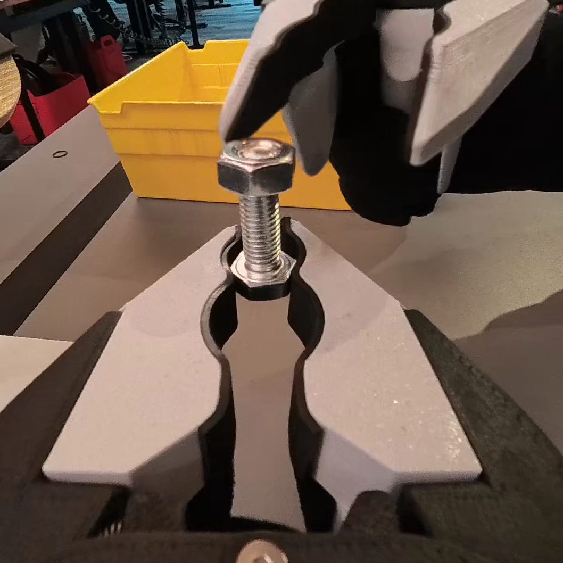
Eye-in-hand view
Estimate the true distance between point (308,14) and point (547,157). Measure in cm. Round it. Roughly 17 centimetres in a straight line.
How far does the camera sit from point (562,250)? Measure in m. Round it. I'd say 0.34 metres.
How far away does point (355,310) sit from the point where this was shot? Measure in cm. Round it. The depth is 10 centimetres.
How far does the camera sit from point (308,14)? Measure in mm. It's 125 millimetres away.
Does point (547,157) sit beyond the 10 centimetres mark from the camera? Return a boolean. true
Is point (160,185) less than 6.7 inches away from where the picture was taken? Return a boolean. false
